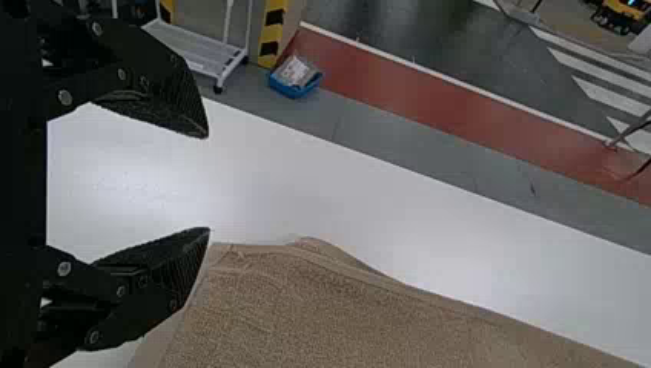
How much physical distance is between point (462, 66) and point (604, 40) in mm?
4936

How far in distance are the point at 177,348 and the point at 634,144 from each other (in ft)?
13.33

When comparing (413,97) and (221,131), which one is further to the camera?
(413,97)

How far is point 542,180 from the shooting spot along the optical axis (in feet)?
6.86

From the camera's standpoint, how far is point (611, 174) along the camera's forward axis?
8.045ft

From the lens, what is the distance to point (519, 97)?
9.868 ft

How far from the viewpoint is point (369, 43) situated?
2843mm

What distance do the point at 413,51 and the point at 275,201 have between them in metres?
3.09

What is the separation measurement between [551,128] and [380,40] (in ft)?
5.34

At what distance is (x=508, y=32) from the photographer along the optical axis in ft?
15.29

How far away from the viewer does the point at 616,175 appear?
2462 millimetres

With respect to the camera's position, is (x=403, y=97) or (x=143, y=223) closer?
(x=143, y=223)

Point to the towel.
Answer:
[307,307]

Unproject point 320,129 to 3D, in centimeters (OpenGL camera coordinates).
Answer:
(-2.9, 28.4, -177.9)

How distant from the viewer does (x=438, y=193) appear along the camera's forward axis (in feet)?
1.28

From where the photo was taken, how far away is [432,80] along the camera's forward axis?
8.791 feet

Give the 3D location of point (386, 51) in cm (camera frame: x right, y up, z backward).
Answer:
(51.5, 112.0, -282.3)

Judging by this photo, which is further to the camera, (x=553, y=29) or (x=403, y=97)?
(x=553, y=29)
